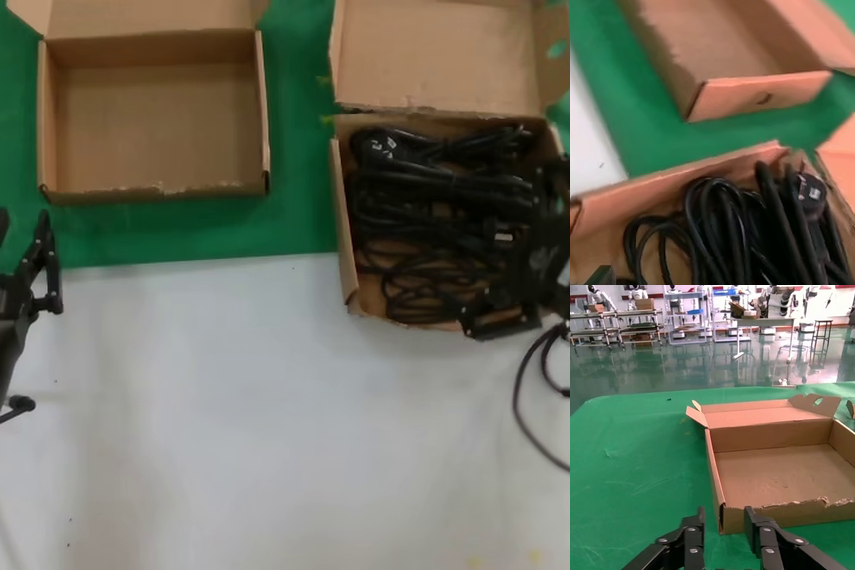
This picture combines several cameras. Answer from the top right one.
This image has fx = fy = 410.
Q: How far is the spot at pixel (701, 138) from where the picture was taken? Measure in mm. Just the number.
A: 393
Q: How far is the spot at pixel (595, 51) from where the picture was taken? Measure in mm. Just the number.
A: 411
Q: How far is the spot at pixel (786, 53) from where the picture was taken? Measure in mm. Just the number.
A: 498
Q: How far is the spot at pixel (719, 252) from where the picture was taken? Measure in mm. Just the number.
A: 285
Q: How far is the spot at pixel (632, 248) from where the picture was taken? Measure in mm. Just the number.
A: 296
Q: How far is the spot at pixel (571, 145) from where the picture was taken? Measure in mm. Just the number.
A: 350
